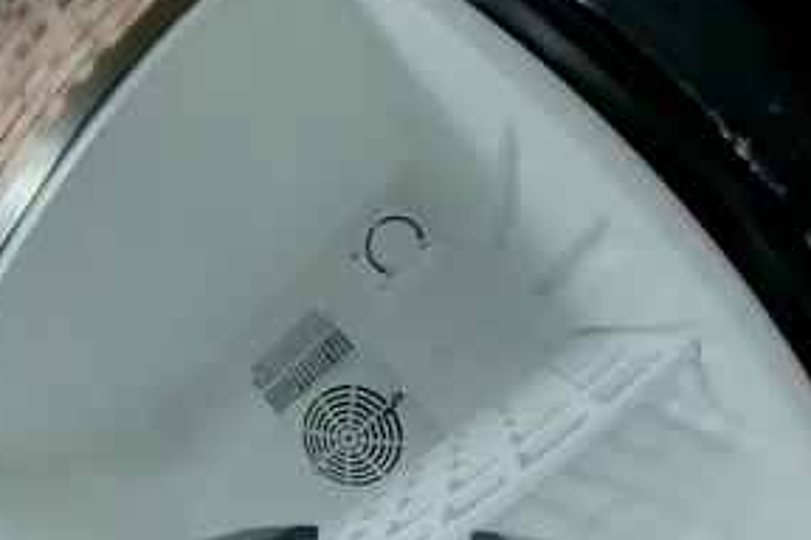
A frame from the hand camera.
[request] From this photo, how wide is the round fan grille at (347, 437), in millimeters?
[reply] I'd estimate 81 mm.
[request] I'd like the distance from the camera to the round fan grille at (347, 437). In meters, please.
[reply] Estimated at 0.321 m.
